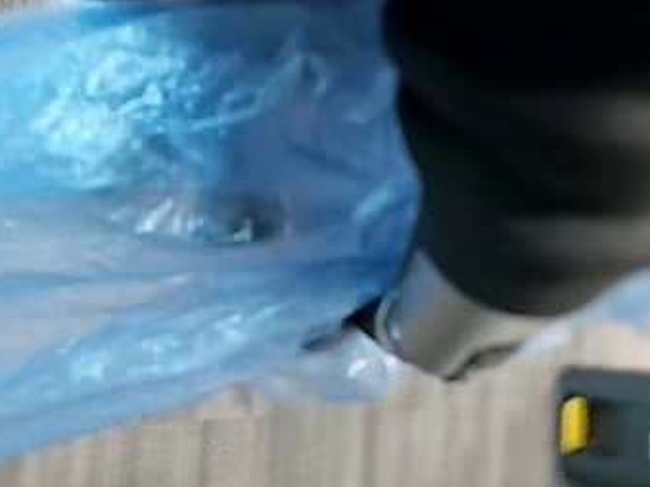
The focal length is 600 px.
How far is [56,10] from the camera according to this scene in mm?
88

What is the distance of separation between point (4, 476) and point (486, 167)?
68.1 cm

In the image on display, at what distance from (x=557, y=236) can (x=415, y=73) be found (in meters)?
0.03

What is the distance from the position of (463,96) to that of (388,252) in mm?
30

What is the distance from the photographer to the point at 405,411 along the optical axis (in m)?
0.99

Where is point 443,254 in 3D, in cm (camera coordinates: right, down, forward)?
(1.8, 0.2, 9.3)

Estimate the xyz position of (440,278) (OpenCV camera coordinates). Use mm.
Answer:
(17, 5, 87)

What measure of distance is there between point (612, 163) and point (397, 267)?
34mm

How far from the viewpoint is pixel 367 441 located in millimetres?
938

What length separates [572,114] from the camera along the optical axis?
64mm

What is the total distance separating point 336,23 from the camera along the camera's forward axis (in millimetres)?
78

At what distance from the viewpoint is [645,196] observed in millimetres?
69

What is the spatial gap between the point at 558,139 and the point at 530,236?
16 mm

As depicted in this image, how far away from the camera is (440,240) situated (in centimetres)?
9.2

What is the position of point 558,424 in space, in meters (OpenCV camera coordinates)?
(0.523, 0.406, 1.330)

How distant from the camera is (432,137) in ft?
0.26

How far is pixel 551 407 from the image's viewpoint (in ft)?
4.31

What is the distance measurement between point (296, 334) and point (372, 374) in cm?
1.8
